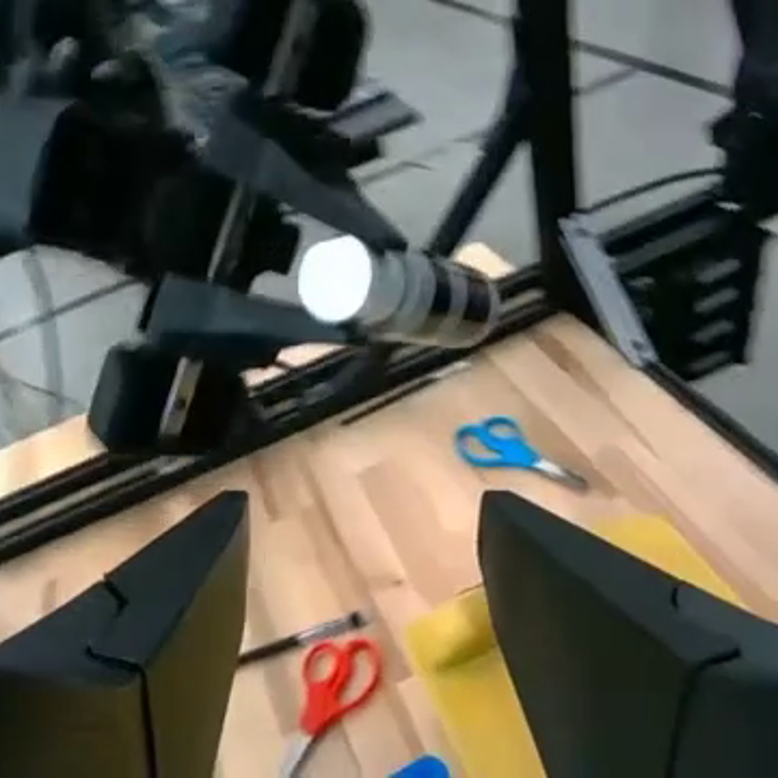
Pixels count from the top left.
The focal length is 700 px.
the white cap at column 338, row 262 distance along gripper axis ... 118 mm
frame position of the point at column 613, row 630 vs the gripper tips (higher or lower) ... lower
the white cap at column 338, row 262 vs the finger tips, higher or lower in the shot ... higher
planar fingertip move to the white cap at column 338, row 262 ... 0 mm to the left, 21 mm up
